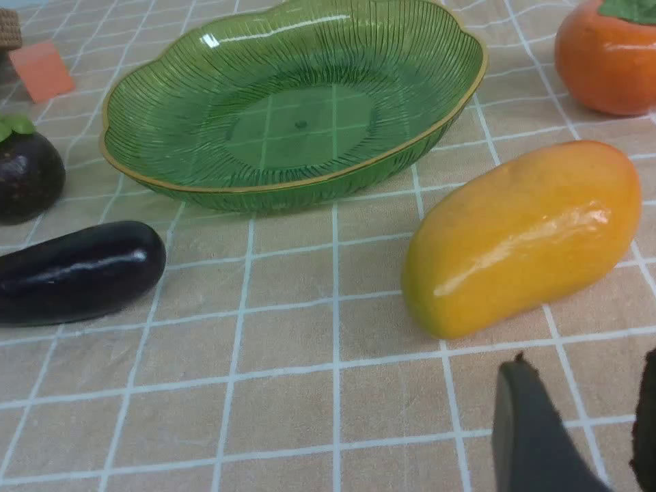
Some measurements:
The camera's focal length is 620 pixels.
How far is pixel column 604, row 328 from where the picture was taken (meters)? Leave out the unit. -> 0.261
How far is pixel column 418, row 128 from where the picture was taken (meters)? Leave out the unit. -> 0.392
How far is pixel column 190, row 435 from where the picture was taken (meters)? Leave out the unit. -> 0.261
How far is pixel column 331, row 160 from where the picture was taken (meters)? Leave out the unit. -> 0.389
How far is pixel column 134, row 207 from where the picture was taken (meters)? Leave out the unit. -> 0.393
How far is pixel column 352, row 389 from where the picture was taken (meters)? Leave out the unit. -> 0.263
How far is pixel column 294, row 322 from where the picture was taken (meters)? Leave out the unit. -> 0.297
